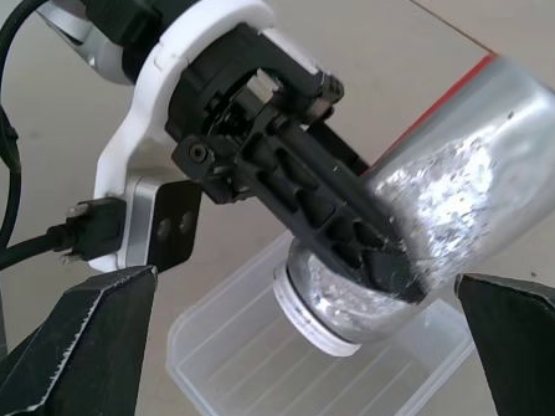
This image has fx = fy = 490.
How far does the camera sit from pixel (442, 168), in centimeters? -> about 14.3 cm
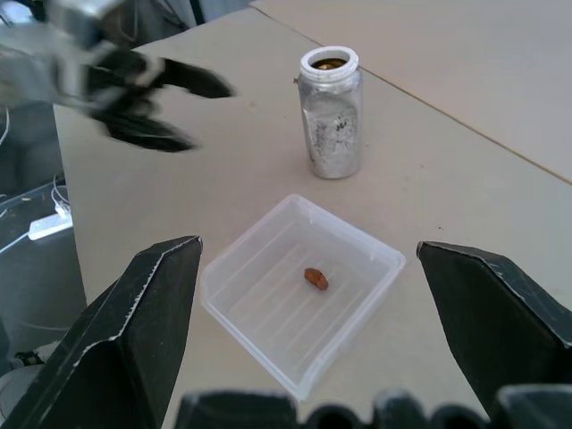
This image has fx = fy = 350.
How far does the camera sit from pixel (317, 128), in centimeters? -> about 30.6 cm
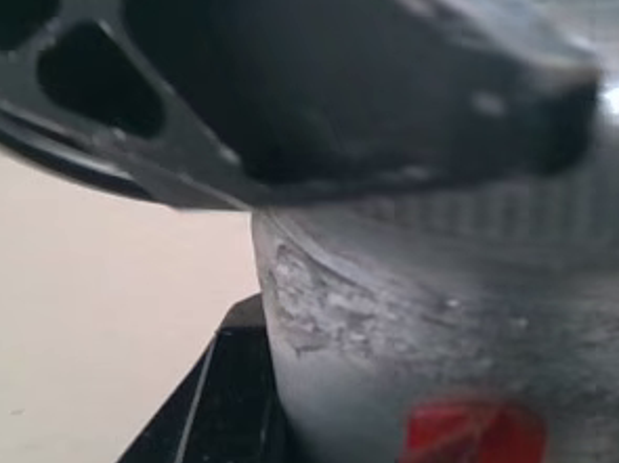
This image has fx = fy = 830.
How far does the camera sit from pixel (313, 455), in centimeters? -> about 6.6 cm
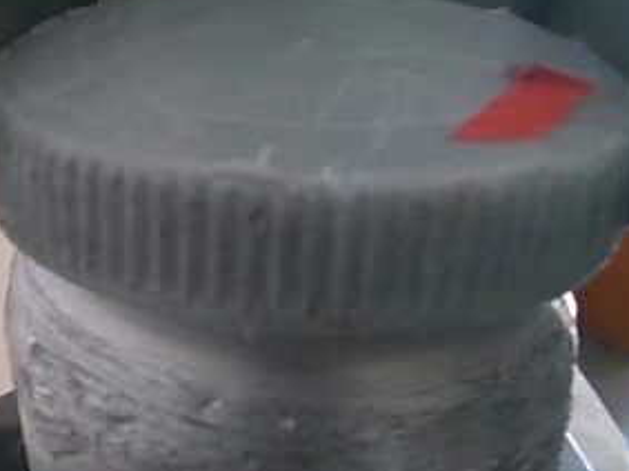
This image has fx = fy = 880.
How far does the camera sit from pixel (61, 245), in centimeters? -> about 5.2 cm
